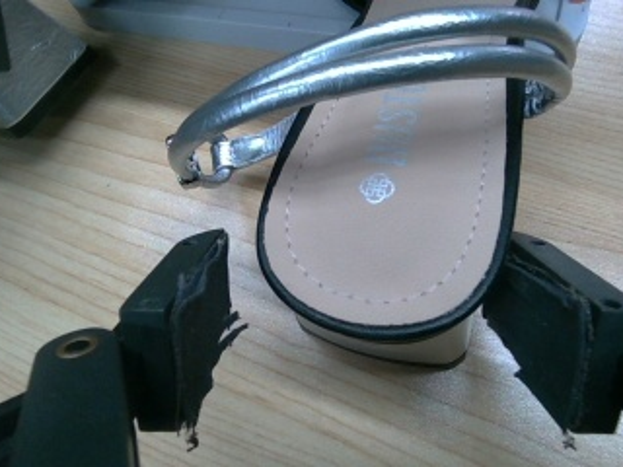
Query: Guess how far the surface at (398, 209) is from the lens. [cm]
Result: About 8.7 cm.
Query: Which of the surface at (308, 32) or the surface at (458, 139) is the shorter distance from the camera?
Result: The surface at (458, 139).
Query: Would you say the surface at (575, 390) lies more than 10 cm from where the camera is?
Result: No.
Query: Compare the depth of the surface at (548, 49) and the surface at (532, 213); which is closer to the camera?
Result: The surface at (548, 49).
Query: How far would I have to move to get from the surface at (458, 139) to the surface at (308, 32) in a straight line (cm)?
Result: About 10.6 cm.
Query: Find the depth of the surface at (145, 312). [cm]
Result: About 6.5 cm.
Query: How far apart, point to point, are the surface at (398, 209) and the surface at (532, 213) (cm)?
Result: About 7.0 cm.
